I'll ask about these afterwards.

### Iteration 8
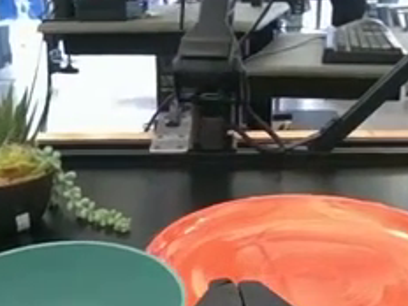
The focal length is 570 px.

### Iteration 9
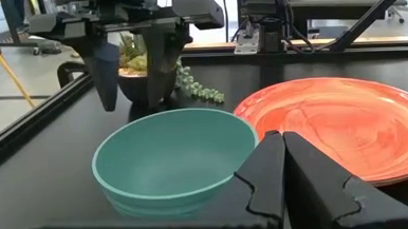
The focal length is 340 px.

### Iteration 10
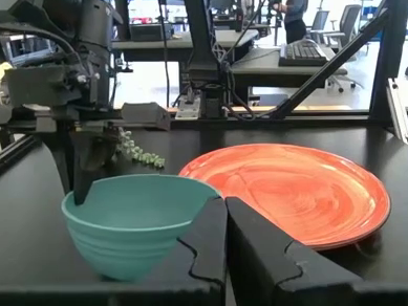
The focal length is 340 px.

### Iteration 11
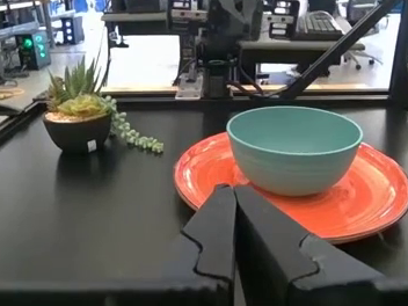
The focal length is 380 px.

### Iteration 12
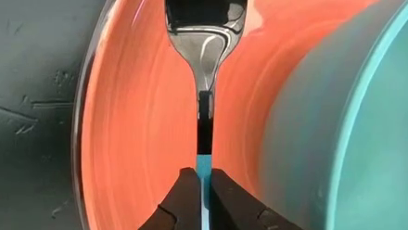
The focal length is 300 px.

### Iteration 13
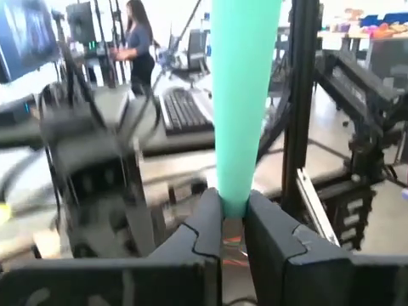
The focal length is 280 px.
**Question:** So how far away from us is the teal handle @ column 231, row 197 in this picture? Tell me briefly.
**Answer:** Approximately 3.7 inches.

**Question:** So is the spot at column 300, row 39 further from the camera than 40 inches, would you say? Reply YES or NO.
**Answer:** NO

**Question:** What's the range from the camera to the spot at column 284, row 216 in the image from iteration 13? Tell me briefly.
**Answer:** That's 3.1 inches.

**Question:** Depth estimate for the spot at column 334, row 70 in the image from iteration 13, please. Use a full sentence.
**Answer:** The spot at column 334, row 70 in the image from iteration 13 sits about 26.8 inches away.

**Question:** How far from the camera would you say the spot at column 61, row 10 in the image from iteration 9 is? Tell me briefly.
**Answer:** Roughly 13.4 inches from the viewpoint.

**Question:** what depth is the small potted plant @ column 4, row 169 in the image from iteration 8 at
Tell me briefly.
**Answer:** Somewhere near 21.2 inches.

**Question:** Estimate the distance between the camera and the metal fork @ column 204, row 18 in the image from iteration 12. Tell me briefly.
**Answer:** Looks like 3.5 inches.

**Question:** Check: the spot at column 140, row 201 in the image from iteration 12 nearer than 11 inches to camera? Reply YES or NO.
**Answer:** YES

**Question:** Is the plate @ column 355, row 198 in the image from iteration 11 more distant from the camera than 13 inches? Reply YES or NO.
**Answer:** YES

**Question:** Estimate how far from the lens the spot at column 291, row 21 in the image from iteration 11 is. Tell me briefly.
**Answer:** About 21.3 inches.

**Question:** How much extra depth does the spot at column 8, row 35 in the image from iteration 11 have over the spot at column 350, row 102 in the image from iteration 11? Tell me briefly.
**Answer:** It's 149.6 inches deeper.

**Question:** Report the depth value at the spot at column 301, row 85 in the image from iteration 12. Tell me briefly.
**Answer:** Maybe 4.9 inches.

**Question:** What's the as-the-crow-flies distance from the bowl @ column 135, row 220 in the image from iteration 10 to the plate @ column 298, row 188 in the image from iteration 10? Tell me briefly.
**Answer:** Close to 9.3 inches.

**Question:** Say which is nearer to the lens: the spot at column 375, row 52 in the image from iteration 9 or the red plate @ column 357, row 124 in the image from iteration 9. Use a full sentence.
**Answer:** Pretty sure it's the red plate @ column 357, row 124 in the image from iteration 9.

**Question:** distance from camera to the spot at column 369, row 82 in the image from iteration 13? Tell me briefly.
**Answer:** The depth is 23.4 inches.

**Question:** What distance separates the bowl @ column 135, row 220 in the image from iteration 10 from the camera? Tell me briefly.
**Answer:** Its depth is about 14.1 inches.

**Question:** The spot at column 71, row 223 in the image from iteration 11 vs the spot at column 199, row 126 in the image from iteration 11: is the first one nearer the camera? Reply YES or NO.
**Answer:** YES

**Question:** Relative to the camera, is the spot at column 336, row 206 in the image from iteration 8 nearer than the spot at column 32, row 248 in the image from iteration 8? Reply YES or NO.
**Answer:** NO

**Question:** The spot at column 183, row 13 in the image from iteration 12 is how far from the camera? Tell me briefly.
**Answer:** Roughly 3.5 inches from the viewpoint.

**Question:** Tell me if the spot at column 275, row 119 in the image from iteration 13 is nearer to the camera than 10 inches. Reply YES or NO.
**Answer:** NO

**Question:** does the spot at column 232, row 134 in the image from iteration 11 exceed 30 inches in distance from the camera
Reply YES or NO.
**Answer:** NO

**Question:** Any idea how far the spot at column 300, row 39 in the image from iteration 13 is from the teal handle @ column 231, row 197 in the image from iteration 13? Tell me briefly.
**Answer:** They're about 16.1 inches apart.

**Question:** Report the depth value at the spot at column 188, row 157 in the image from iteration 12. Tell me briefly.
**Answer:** Depth: 5.5 inches.

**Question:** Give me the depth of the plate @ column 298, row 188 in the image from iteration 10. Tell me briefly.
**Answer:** It's roughly 18.7 inches from the lens.

